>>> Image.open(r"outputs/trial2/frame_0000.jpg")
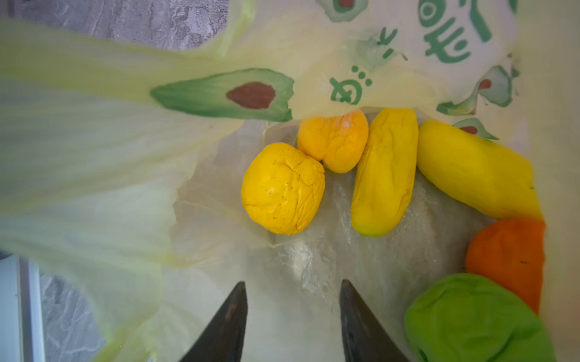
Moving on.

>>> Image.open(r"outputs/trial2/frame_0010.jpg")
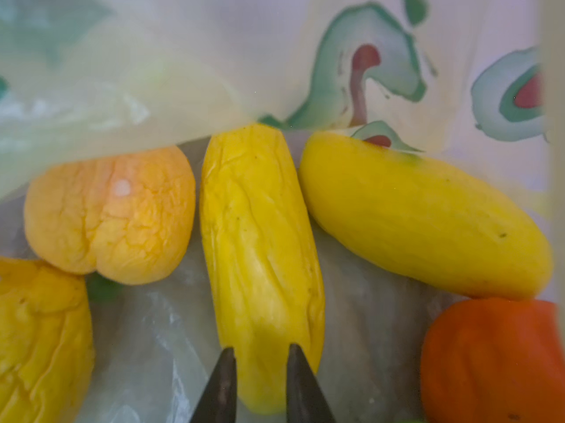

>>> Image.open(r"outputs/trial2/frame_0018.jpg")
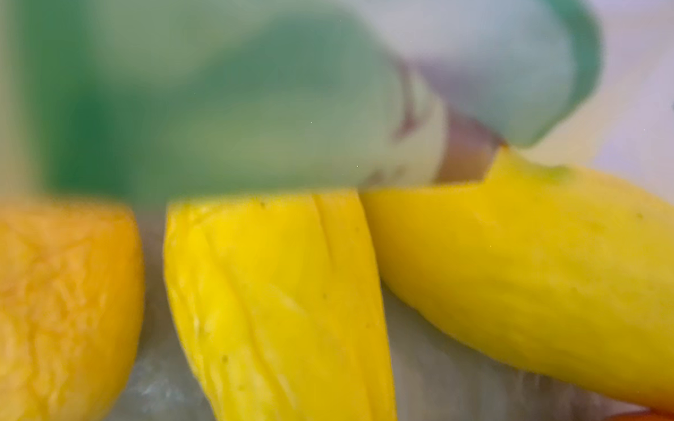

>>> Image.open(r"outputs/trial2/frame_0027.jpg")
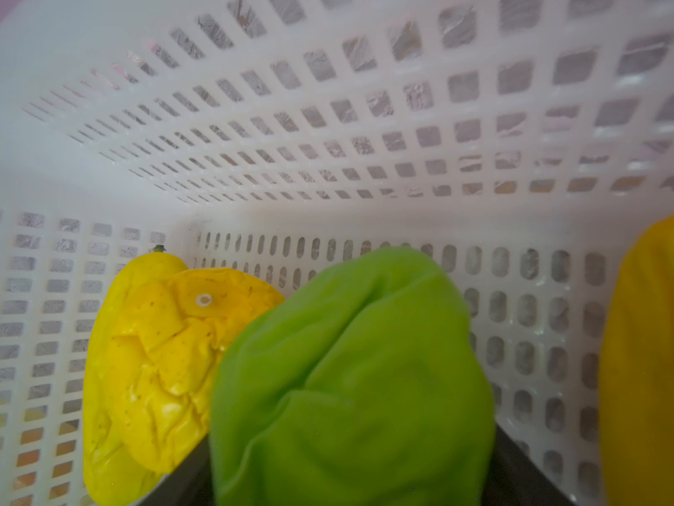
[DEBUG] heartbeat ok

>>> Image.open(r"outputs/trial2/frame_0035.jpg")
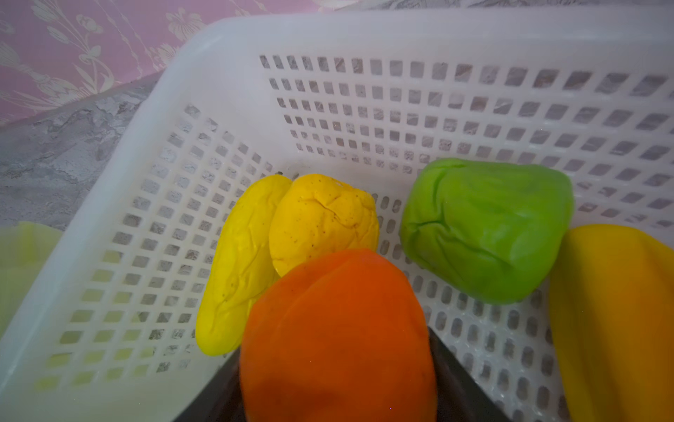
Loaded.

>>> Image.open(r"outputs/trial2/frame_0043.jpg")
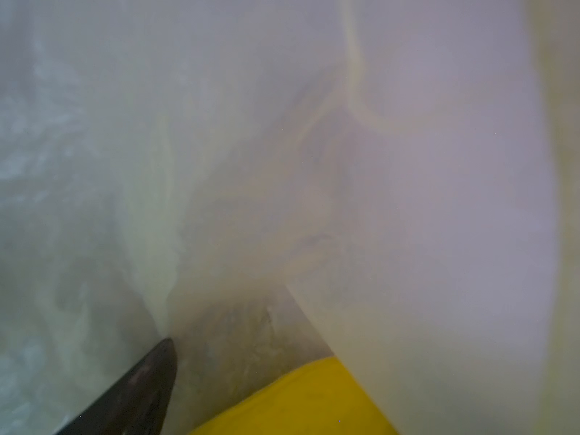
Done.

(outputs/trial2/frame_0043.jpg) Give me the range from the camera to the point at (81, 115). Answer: It's roughly 8.2 cm from the lens.
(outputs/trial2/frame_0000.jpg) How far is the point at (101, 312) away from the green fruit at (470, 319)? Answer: roughly 28.9 cm
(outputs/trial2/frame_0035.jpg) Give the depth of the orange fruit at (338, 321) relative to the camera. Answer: The depth is 7.1 cm.
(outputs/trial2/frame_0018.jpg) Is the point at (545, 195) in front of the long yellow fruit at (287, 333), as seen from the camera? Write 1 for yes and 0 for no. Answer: 0
